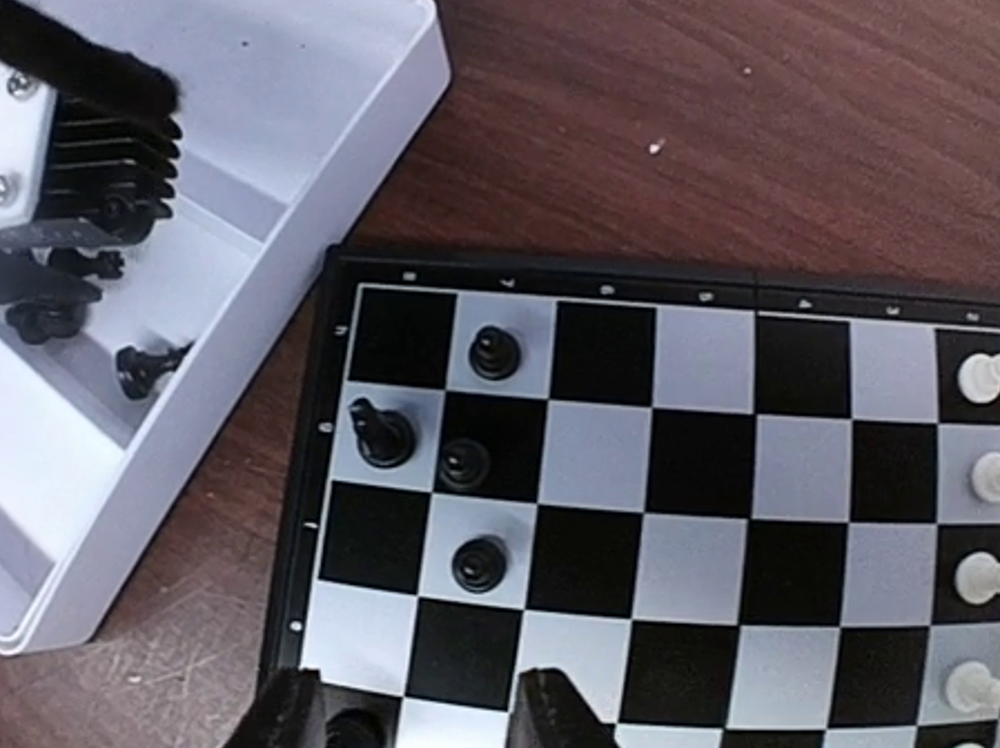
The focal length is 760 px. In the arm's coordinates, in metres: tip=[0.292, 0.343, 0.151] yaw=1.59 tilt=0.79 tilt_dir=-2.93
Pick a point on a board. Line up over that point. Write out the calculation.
Board: pixel (729, 499)
Spot straight below the gripper: (499, 636)
Error right in the picture ≈ 0.070 m
Error up in the picture ≈ 0.036 m
Picture right, in the arm's axes = (cos(yaw), sin(yaw)) = (cos(1.59), sin(1.59)) = (-0.019, 1.000)
Picture up, in the arm's axes = (-sin(yaw), cos(yaw)) = (-1.000, -0.019)
Move = error right * picture right + error up * picture up = 0.070 * (-0.019, 1.000) + 0.036 * (-1.000, -0.019) = (-0.037, 0.069) m
Goal = tip + move = (0.292, 0.343) + (-0.037, 0.069) = (0.255, 0.412) m
Length of the move = sqrt((-0.037)^2 + 0.069^2) = 0.078 m
Lined up before the move (within 0.02 m)? 0.078 >= 0.02, so no
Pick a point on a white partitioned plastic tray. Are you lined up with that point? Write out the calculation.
White partitioned plastic tray: pixel (5, 459)
Spot straight below the gripper: (499, 636)
Error right in the picture ≈ -0.192 m
Error up in the picture ≈ 0.059 m
Picture right, in the arm's axes = (cos(yaw), sin(yaw)) = (cos(1.59), sin(1.59)) = (-0.019, 1.000)
Picture up, in the arm's axes = (-sin(yaw), cos(yaw)) = (-1.000, -0.019)
Move = error right * picture right + error up * picture up = -0.192 * (-0.019, 1.000) + 0.059 * (-1.000, -0.019) = (-0.055, -0.193) m
Goal = tip + move = (0.292, 0.343) + (-0.055, -0.193) = (0.237, 0.150) m
Length of the move = sqrt((-0.055)^2 + (-0.193)^2) = 0.201 m
Lined up (within 0.02 m)? 0.201 >= 0.02, so no
